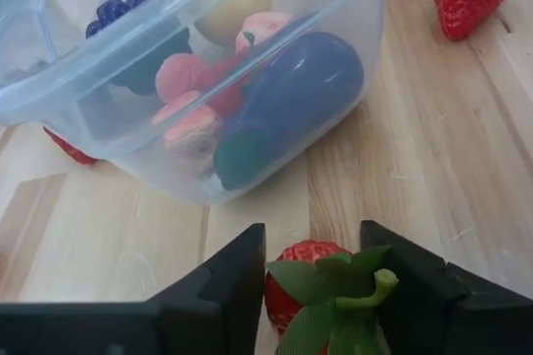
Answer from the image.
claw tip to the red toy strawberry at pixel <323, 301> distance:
31 millimetres
